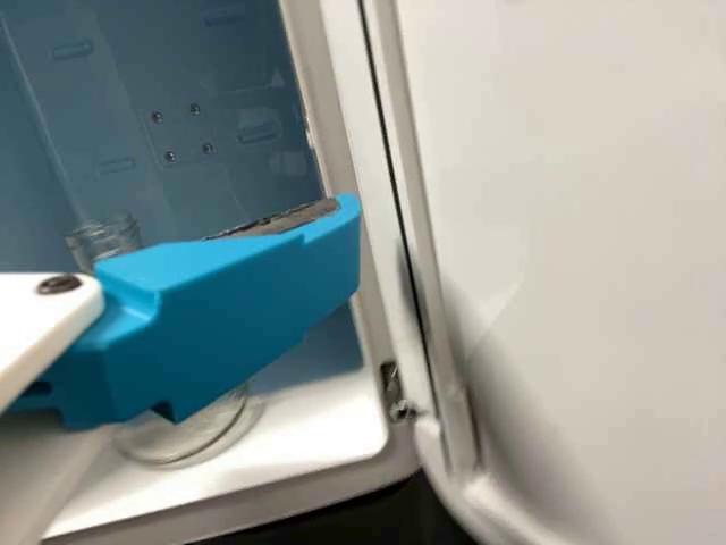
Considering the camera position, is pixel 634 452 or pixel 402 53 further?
pixel 402 53

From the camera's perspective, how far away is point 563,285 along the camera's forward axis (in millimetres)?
131

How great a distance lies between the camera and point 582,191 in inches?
4.58

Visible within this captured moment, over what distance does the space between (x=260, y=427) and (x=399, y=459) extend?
0.093 metres

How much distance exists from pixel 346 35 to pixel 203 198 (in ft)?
0.839

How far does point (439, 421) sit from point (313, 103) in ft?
0.465

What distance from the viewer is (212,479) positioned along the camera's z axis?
269mm

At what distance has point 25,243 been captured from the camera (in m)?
0.356

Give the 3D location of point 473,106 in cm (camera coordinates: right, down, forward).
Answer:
(3.2, -4.6, 13.7)

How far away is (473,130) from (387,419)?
157 mm

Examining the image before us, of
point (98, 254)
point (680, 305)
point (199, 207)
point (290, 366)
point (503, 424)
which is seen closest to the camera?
point (680, 305)

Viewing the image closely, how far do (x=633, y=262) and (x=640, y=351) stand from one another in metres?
0.022

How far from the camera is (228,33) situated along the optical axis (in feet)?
1.202

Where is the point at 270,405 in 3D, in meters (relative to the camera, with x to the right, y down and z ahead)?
(-0.057, 0.085, 0.319)

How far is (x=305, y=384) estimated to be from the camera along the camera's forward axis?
1.085ft

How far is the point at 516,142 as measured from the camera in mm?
128

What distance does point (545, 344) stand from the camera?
0.145m

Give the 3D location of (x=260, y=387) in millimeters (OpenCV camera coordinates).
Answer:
(-67, 79, 340)

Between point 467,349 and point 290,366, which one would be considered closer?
point 467,349

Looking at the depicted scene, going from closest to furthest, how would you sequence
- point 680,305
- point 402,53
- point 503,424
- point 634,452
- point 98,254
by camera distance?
point 680,305
point 634,452
point 402,53
point 503,424
point 98,254

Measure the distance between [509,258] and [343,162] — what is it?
88 mm

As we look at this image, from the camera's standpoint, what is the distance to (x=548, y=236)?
13.0cm

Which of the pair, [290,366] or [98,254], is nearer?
[98,254]
